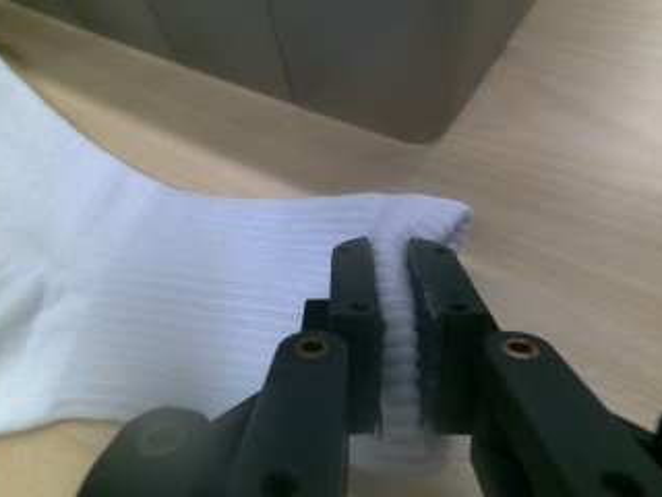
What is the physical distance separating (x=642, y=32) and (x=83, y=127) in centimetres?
22.5

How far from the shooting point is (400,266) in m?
0.10

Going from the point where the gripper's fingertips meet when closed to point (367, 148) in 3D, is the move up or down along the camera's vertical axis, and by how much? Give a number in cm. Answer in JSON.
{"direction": "up", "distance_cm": 4.1}

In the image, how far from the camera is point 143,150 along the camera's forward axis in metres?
0.17

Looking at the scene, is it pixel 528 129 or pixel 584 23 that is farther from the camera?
pixel 584 23

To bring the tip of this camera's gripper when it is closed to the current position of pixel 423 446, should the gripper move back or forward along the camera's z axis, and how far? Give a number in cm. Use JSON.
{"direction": "back", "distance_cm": 2.7}

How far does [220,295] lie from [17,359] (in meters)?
0.06

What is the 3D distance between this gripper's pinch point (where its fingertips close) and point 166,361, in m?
0.06

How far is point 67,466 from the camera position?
0.373ft

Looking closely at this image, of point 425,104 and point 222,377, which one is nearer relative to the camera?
point 222,377

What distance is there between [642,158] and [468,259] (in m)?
0.07

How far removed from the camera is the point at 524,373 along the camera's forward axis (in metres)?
0.06

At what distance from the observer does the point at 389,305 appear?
9.0 centimetres

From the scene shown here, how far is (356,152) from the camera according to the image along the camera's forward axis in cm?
15.5

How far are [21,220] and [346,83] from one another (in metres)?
0.12

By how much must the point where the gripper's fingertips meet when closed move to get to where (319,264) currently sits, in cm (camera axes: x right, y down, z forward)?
(-1.6, -0.2, 0.4)

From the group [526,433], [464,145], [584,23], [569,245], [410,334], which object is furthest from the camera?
[584,23]

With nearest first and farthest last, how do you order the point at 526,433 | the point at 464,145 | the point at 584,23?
the point at 526,433, the point at 464,145, the point at 584,23

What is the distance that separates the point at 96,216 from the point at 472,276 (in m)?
0.12

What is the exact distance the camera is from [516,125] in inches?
6.13

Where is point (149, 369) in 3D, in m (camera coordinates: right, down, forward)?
(-0.044, 0.029, 0.111)

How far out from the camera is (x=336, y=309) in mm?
75

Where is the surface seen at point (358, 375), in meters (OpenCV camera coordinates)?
(0.005, 0.021, 0.076)

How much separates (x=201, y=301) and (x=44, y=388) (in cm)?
4.7

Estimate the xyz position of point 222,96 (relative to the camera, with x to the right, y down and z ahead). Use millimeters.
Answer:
(-43, -60, 179)

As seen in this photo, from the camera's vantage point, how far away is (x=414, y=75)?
0.420 ft

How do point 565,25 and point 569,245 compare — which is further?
point 565,25
